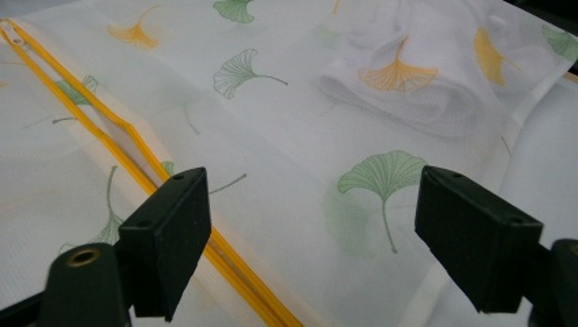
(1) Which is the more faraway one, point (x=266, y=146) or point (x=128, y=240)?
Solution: point (x=266, y=146)
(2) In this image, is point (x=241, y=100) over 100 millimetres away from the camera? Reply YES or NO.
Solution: YES
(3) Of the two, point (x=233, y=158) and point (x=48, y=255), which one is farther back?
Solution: point (x=233, y=158)
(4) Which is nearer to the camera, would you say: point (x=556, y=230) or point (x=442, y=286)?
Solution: point (x=442, y=286)
